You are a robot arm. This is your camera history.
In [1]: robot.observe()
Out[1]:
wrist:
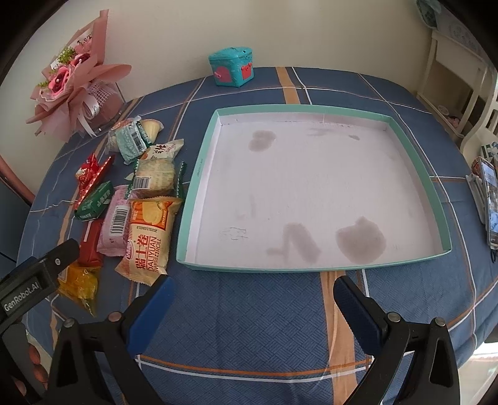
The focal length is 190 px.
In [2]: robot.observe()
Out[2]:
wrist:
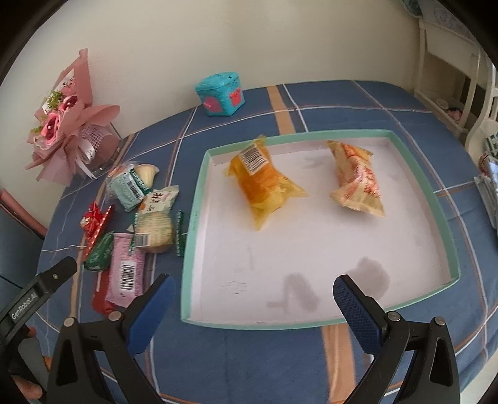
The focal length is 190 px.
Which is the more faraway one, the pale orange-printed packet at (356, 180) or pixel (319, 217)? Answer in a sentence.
Given the pale orange-printed packet at (356, 180) and pixel (319, 217), the farther one from the lens is pixel (319, 217).

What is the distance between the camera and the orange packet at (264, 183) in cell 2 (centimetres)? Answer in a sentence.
Measured from the camera, the orange packet at (264, 183) in cell 2 is 19.5cm away.

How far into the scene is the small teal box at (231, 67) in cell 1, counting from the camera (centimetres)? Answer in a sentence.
The small teal box at (231, 67) in cell 1 appears at a camera distance of 30.7cm.

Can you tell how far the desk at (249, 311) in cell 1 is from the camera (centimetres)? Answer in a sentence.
The desk at (249, 311) in cell 1 appears at a camera distance of 15.9cm.

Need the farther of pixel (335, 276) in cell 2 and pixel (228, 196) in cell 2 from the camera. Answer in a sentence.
Looking at pixel (335, 276) in cell 2 and pixel (228, 196) in cell 2, the one further back is pixel (228, 196) in cell 2.

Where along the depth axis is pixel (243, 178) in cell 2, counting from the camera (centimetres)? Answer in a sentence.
Pixel (243, 178) in cell 2 appears at a camera distance of 21.1cm.

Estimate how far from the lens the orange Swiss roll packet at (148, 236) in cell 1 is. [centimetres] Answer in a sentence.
The camera is separated from the orange Swiss roll packet at (148, 236) in cell 1 by 16.3cm.

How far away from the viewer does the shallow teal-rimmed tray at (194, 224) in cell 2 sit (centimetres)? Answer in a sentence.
The camera sees the shallow teal-rimmed tray at (194, 224) in cell 2 at a depth of 21.2cm.

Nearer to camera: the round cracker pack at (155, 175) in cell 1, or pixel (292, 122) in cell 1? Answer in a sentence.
Of the round cracker pack at (155, 175) in cell 1 and pixel (292, 122) in cell 1, the one in front from the camera's view is the round cracker pack at (155, 175) in cell 1.

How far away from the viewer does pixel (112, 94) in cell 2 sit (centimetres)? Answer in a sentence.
Seen from the camera, pixel (112, 94) in cell 2 lies at a depth of 35.8cm.

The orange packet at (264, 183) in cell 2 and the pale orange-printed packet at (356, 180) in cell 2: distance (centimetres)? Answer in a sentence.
The orange packet at (264, 183) in cell 2 and the pale orange-printed packet at (356, 180) in cell 2 are 9.7cm apart.

